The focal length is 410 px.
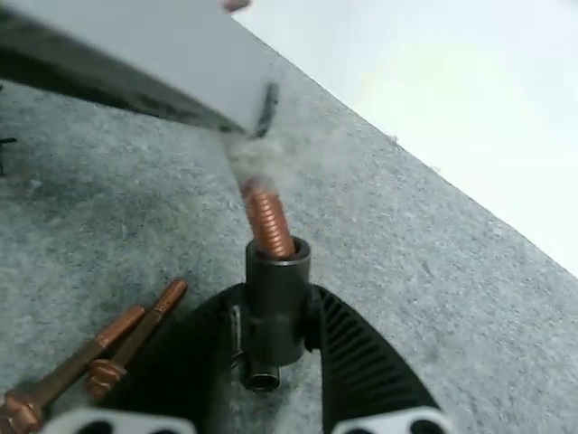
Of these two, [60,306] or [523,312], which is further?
[523,312]

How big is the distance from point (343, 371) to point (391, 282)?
0.22 meters

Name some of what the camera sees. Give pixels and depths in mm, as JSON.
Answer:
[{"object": "black sleeve", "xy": [278, 280], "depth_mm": 112}]

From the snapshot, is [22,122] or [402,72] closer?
[22,122]

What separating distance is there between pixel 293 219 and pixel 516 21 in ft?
0.96

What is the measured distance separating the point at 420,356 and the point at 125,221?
205 millimetres

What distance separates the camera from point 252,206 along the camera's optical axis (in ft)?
0.36

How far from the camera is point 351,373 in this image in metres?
0.09

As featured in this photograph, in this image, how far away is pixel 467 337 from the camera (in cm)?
29.0

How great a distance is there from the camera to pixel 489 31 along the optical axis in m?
0.41

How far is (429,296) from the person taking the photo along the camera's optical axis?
30.9cm

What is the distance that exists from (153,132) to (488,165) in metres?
0.34

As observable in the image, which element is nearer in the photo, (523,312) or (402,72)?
(523,312)

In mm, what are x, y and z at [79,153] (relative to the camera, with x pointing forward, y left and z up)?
(284, 153, 45)

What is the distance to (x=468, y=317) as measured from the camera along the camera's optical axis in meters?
0.31

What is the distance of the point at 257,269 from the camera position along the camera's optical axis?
11.3cm

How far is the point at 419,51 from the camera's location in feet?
1.49

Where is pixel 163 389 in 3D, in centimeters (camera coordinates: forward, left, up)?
(8.2, 2.7, -3.4)
